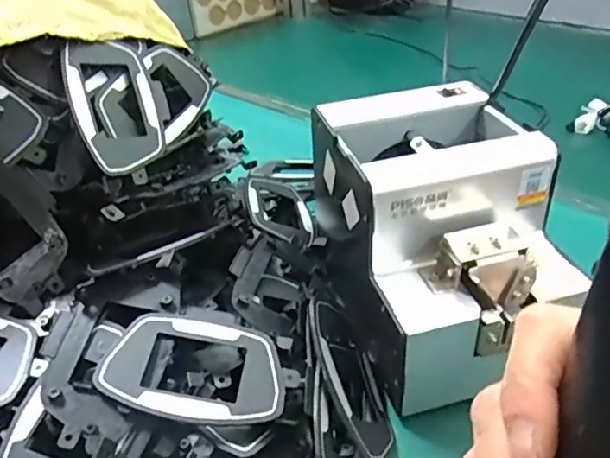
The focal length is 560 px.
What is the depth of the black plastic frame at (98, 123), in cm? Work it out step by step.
Edges: (95, 42), (131, 173)
Actual size ≈ 9.4 cm
Size in the image = √((131 - 95)² + (173 - 42)²) = 136 px
Distance = focal length · actual size / size in the image = 560 · 9.4 / 136 = 38.7 cm
